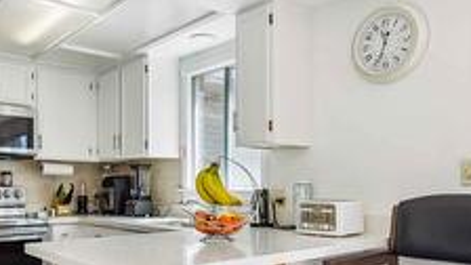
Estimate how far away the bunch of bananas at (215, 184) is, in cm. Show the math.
Endpoints: (211, 162), (238, 206)
Physical size ≈ 26.1 cm
Size in pixels = sqrt((238 - 211)^2 + (206 - 162)^2) = 52 px
Focal length ≈ 460 px
Depth = focal length * physical size / size in pixels = 460 * 26.1 / 52 = 230.9 cm
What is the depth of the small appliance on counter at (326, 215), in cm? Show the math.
Endpoints: (297, 218), (364, 218)
Physical size ≈ 33.0 cm
Size in pixels = 364 - 297 = 67 px
Depth = focal length * physical size / size in pixels = 460 * 33.0 / 67 = 226.6 cm
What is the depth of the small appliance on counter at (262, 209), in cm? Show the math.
Endpoints: (260, 188), (261, 226)
Physical size ≈ 24.2 cm
Size in pixels = sqrt((261 - 260)^2 + (226 - 188)^2) = 38 px
Depth = focal length * physical size / size in pixels = 460 * 24.2 / 38 = 292.9 cm
